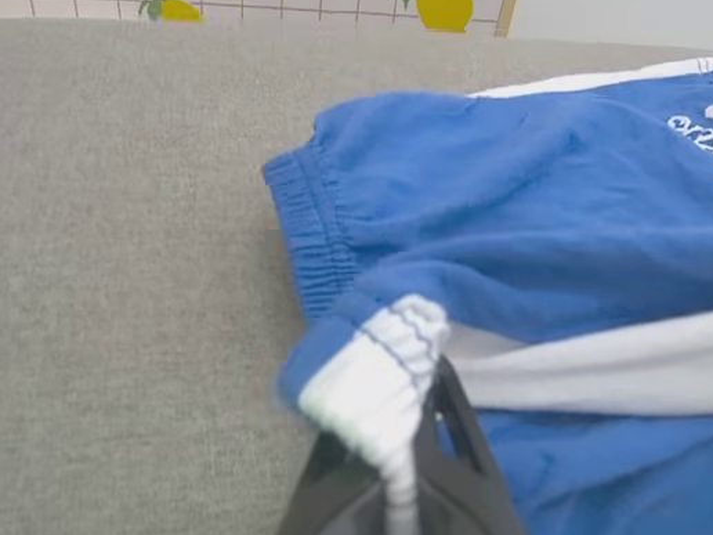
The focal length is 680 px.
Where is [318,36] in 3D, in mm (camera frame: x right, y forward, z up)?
(-21, 385, 128)

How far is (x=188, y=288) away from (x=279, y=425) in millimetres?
59

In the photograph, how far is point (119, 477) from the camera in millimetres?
166

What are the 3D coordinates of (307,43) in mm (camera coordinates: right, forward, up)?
(-27, 376, 121)

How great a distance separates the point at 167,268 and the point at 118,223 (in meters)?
0.030

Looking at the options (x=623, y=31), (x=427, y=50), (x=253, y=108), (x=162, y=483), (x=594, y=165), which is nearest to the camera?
(x=162, y=483)

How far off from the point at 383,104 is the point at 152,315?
0.110 m

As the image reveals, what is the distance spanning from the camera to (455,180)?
0.232 m

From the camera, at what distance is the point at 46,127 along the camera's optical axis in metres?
0.277

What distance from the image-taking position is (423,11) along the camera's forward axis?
0.928 metres

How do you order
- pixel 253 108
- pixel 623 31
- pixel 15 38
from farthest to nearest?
pixel 623 31 > pixel 15 38 > pixel 253 108

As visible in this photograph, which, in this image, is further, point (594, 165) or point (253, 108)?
point (253, 108)

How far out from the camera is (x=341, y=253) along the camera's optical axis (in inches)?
7.47

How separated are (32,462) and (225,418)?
0.049 meters

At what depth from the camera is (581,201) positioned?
25.2cm

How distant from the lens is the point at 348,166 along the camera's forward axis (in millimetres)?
219

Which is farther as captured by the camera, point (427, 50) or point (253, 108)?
point (427, 50)

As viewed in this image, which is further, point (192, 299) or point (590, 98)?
point (590, 98)

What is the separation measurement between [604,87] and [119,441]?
29.4 centimetres

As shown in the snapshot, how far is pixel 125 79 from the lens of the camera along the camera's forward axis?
31.6 cm

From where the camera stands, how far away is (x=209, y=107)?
303mm

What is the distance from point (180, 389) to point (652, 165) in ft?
0.712

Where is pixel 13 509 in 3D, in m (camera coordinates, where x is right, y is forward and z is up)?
(-0.082, 0.157, -0.058)
